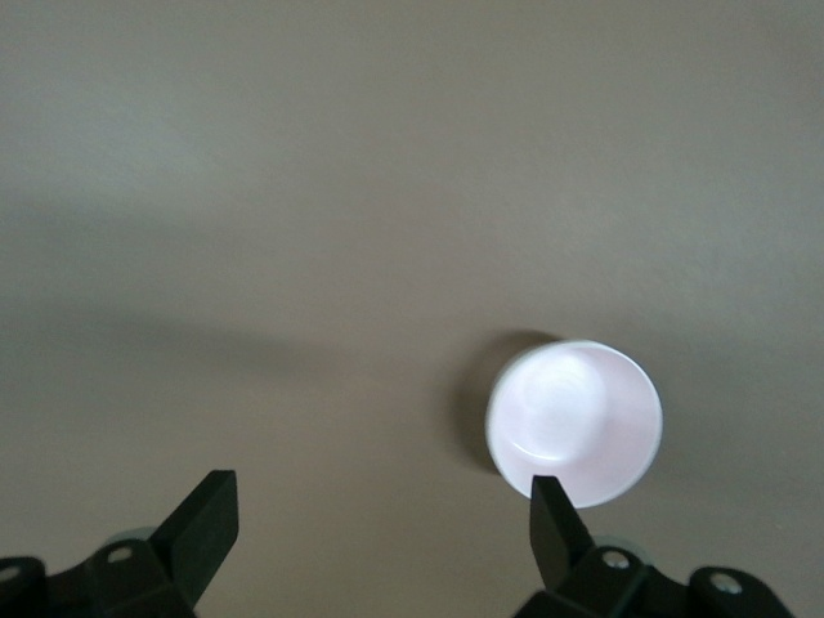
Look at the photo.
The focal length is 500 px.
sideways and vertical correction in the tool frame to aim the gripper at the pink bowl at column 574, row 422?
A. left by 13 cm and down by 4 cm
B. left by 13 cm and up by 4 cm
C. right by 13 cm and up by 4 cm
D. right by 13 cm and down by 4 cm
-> D
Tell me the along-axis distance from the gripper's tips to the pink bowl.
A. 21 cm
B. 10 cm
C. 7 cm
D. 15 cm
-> A
